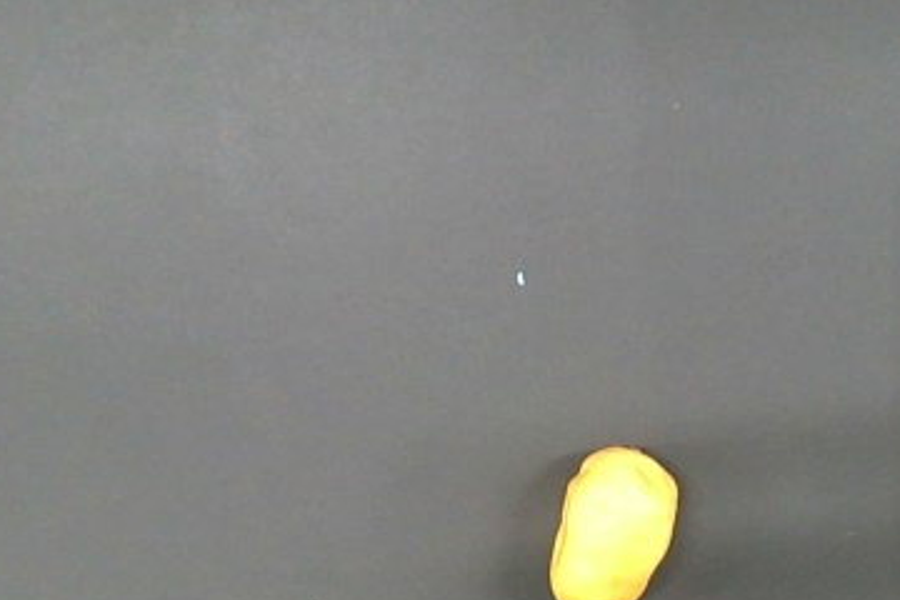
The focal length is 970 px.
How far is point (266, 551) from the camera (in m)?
0.551
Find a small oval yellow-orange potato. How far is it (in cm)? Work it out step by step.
Position in the image: (618, 518)
Endpoints: (562, 521), (669, 547)
Apparent size = √((669 − 562)² + (547 − 521)²) = 110 px
Real size ≈ 5.7 cm
Depth = focal length × real size ÷ apparent size = 970 × 5.7 ÷ 110 = 50.3 cm
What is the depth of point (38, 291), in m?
0.524
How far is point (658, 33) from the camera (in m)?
0.503
